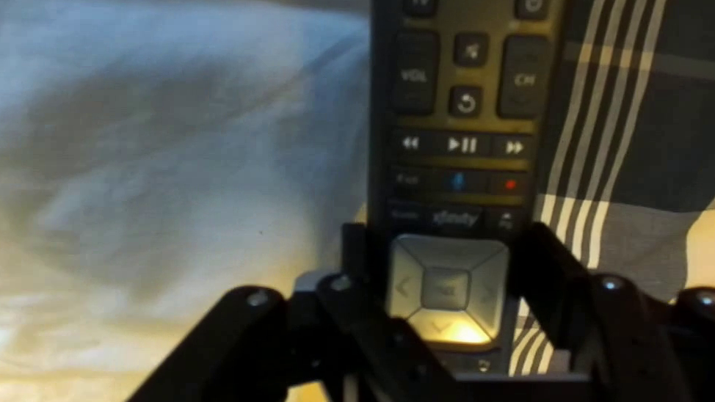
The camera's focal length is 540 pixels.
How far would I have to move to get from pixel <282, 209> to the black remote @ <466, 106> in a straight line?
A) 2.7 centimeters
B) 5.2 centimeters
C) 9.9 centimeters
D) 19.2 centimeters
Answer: C
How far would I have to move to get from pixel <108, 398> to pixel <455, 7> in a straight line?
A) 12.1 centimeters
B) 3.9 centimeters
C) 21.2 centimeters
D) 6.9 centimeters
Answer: C
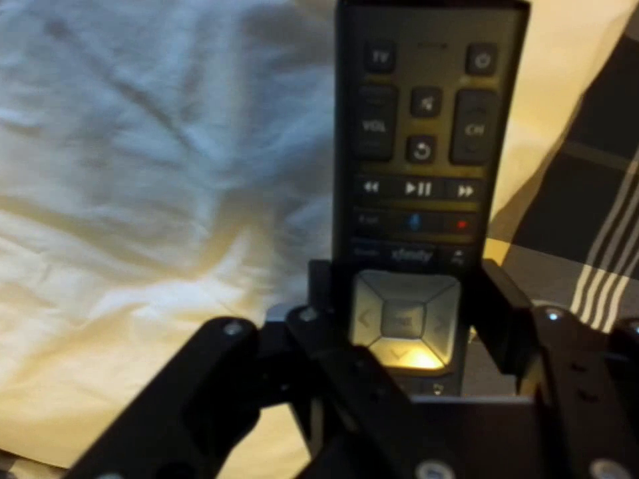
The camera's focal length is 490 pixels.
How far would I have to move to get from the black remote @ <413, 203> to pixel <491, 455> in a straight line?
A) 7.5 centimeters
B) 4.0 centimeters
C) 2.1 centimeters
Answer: A
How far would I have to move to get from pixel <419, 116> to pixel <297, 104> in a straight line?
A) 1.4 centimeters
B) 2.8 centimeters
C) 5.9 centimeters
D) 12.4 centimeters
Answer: D
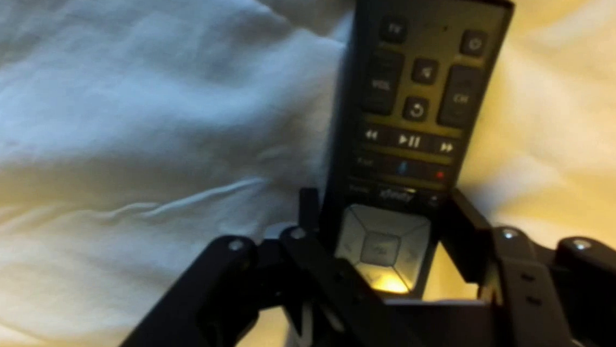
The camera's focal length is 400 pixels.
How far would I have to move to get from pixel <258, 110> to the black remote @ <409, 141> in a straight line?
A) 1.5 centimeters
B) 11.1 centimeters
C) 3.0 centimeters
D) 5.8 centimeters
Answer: D
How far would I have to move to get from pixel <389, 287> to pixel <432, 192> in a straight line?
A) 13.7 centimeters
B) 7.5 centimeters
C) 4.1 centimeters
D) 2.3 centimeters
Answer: C
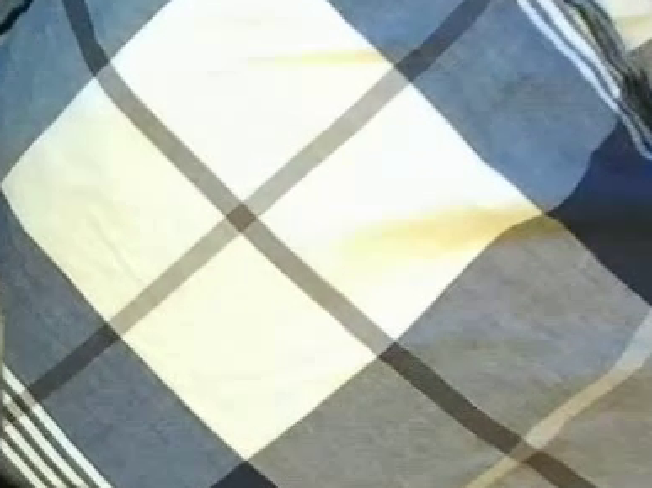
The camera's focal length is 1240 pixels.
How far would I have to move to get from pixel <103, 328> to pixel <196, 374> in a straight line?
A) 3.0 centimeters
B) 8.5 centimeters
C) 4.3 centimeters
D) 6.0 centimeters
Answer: C
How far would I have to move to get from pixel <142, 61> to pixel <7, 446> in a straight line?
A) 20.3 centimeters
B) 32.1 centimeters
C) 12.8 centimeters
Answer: A
